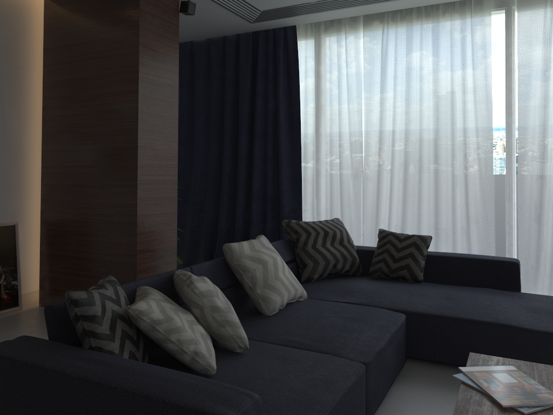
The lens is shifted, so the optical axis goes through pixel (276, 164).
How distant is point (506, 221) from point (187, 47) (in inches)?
143

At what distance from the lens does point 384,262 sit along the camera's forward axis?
3.49m

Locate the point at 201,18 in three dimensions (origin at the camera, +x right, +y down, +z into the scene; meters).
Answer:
(-0.71, -1.38, 4.47)

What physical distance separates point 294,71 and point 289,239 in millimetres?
1865

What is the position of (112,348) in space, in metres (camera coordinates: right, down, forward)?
(-0.55, 0.62, 1.61)

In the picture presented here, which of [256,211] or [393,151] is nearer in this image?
[393,151]

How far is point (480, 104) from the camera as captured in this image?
402cm

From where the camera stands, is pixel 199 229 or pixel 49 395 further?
pixel 199 229

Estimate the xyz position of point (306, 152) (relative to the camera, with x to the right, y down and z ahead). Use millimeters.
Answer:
(295, -121, 4696)

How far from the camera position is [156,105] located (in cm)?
364

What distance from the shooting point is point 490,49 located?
398cm

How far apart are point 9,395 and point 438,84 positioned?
3.72 meters

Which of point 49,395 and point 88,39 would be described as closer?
point 49,395

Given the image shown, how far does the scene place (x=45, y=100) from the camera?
12.8 ft

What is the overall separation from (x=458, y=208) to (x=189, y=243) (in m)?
2.80

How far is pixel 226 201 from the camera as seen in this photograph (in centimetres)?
499

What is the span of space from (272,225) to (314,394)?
313 cm

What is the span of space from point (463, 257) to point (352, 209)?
126 centimetres

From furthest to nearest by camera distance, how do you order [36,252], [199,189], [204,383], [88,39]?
[199,189] > [36,252] > [88,39] > [204,383]

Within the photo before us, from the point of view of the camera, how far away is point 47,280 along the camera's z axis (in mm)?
3857

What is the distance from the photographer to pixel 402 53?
14.2ft

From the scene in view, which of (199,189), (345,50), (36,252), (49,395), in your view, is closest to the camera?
(49,395)

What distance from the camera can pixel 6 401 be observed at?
4.96 ft
